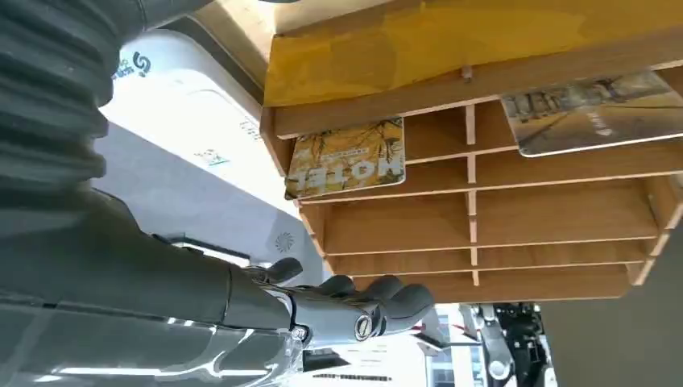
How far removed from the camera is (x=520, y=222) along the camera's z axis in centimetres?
21.7

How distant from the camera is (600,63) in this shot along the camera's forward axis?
138 mm

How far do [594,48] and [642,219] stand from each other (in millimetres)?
117

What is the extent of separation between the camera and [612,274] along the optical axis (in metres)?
0.233

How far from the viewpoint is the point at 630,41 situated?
13.8 centimetres

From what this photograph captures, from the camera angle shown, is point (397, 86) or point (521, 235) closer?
point (397, 86)

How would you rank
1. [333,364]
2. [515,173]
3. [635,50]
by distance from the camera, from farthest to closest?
1. [333,364]
2. [515,173]
3. [635,50]

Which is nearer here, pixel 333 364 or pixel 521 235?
pixel 521 235

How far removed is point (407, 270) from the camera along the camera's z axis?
0.248 meters

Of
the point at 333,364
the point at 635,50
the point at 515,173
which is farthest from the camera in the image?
the point at 333,364

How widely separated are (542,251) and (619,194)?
55 mm

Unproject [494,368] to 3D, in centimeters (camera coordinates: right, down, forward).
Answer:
(74.4, 84.4, 169.2)

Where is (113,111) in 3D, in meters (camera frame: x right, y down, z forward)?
(-0.147, -0.055, 0.223)

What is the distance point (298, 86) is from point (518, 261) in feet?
0.585

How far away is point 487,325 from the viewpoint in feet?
5.911

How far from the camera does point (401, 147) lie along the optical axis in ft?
0.491

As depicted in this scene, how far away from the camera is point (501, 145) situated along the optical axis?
0.540 feet

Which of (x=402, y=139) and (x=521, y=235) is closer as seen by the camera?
(x=402, y=139)

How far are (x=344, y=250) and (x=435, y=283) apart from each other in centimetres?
8.0

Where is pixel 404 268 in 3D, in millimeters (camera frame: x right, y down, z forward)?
(45, 52, 249)

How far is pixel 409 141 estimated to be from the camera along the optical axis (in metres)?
0.183

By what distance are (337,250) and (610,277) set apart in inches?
7.29
